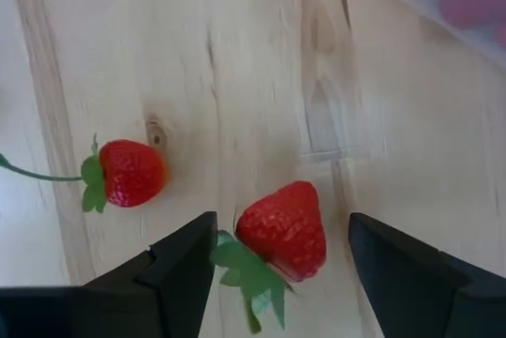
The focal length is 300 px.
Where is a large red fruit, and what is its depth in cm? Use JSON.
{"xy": [279, 231], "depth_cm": 9.7}
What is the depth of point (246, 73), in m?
0.123
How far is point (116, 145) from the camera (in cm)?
11.2
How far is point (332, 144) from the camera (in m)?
0.122
